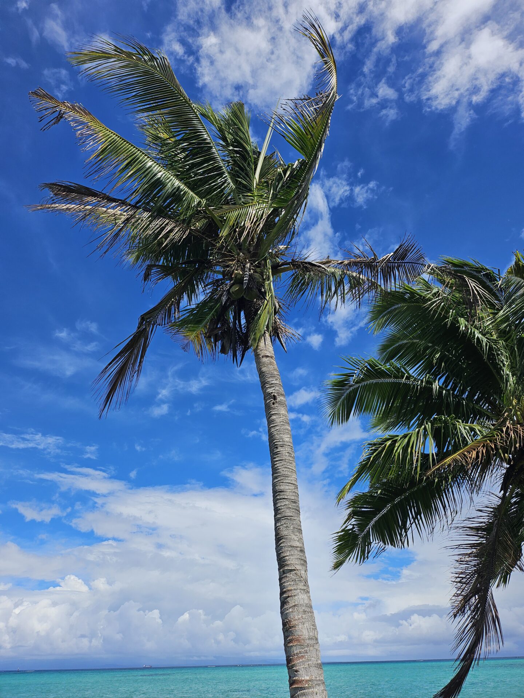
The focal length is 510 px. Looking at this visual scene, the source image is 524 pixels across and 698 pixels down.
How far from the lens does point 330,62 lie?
600cm

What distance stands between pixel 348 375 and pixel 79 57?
677 centimetres

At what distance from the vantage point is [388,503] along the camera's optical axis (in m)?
9.16

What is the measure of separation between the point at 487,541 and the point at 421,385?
2828mm

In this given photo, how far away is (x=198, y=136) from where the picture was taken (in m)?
7.77

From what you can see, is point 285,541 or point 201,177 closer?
point 285,541

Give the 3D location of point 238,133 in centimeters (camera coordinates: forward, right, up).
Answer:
(877, -39, 367)

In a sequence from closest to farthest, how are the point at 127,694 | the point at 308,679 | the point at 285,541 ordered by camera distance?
the point at 308,679, the point at 285,541, the point at 127,694

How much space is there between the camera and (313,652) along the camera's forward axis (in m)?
5.01

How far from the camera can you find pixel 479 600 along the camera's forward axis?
7891 mm

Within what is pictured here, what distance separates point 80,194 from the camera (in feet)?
25.0

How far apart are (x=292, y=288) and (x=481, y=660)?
270 inches

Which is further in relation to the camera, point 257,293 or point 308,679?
point 257,293

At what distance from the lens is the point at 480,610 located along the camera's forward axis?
7.88 m

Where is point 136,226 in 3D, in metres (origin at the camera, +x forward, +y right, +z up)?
(7.54, -1.84, 1.80)

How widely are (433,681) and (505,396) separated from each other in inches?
2746

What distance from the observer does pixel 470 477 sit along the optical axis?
8695 millimetres

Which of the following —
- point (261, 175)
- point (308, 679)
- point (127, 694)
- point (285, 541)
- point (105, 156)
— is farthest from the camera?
point (127, 694)

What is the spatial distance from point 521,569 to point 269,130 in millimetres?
8773

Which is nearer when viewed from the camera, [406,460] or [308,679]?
[308,679]

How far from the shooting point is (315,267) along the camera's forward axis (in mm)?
8523

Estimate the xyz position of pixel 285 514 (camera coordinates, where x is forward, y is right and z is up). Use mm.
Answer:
(5855, 267, -1892)

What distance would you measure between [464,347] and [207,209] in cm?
540
